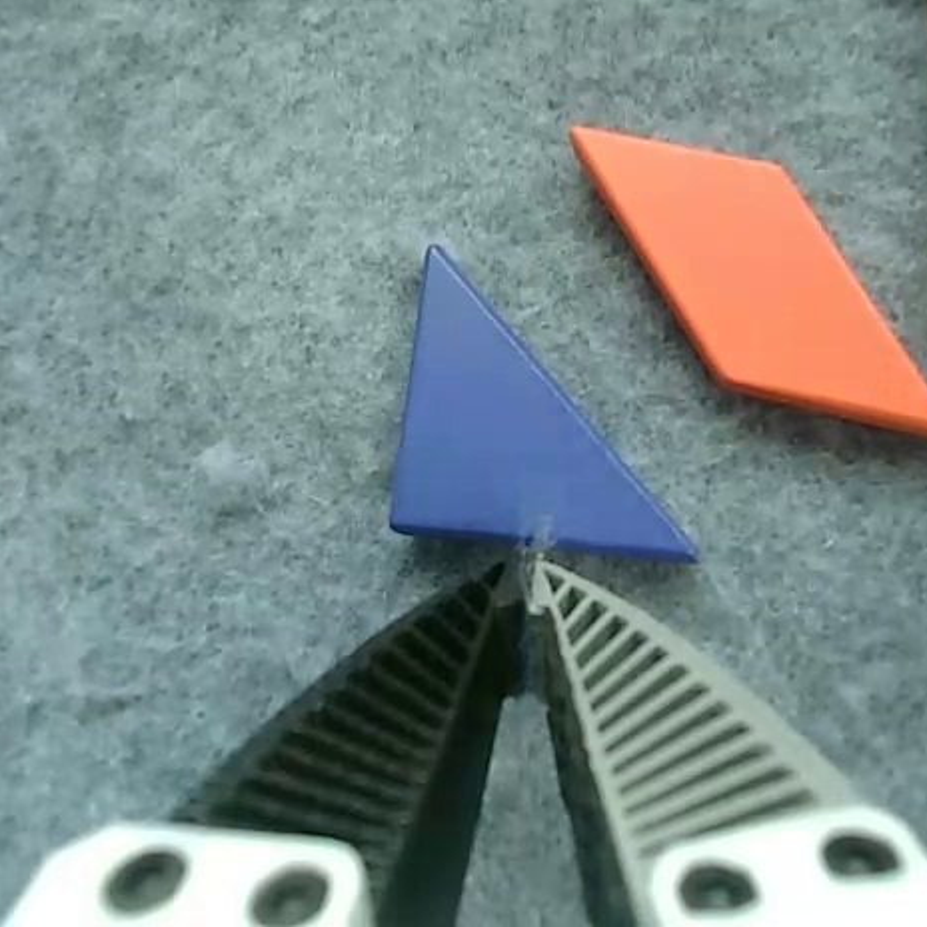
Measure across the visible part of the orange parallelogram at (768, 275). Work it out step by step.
True size: about 2.5 cm
Edges: (685, 331), (828, 236)
Size in the image = sqrt((828 - 685)^2 + (331 - 236)^2) = 172 px
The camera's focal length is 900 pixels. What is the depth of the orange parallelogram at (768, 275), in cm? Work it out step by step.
Depth = focal length * true size / size in the image = 900 * 2.5 / 172 = 13.1 cm
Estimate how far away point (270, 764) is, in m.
0.09
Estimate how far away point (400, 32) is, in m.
0.16
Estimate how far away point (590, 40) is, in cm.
15.3
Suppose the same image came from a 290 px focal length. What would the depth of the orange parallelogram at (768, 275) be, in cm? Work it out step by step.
Depth = focal length * true size / size in the image = 290 * 2.5 / 172 = 4.2 cm
